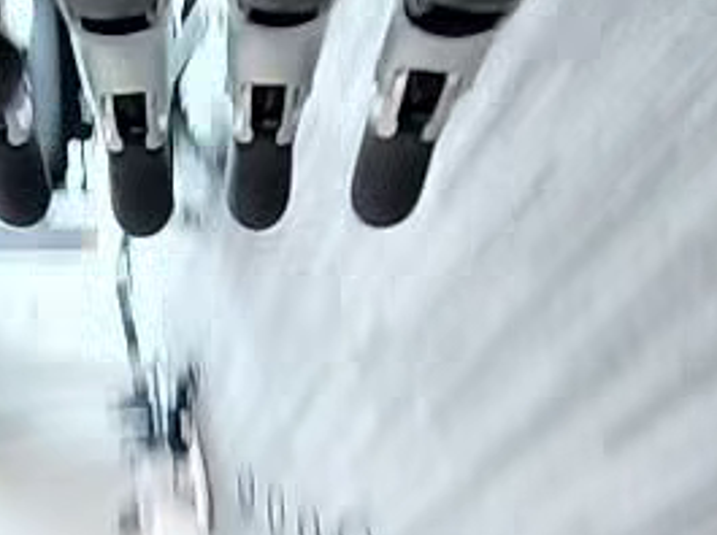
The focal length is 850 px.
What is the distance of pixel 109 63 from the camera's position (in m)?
0.150

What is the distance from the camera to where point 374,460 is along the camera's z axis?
1.079m

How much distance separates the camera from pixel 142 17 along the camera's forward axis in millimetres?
144

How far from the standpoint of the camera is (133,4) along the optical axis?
0.441 ft

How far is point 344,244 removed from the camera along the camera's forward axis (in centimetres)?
113.5
